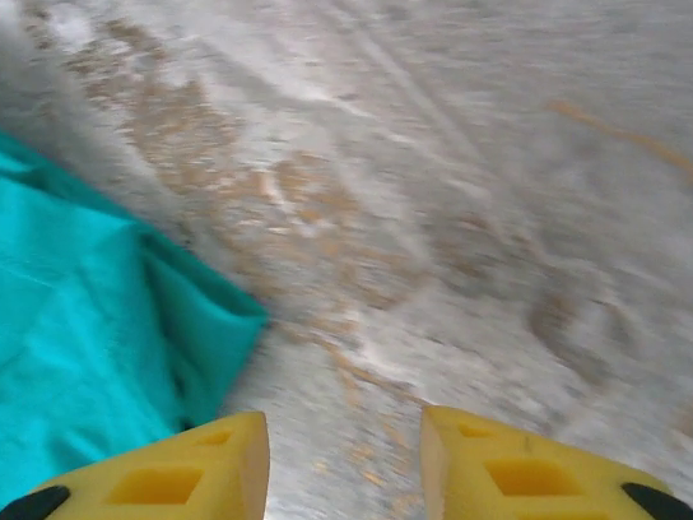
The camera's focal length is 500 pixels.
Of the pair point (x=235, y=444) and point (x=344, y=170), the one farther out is point (x=344, y=170).
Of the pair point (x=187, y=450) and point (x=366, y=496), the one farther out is point (x=366, y=496).
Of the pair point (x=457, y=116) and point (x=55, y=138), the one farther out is point (x=55, y=138).
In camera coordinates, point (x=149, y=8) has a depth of 14.0 centimetres.
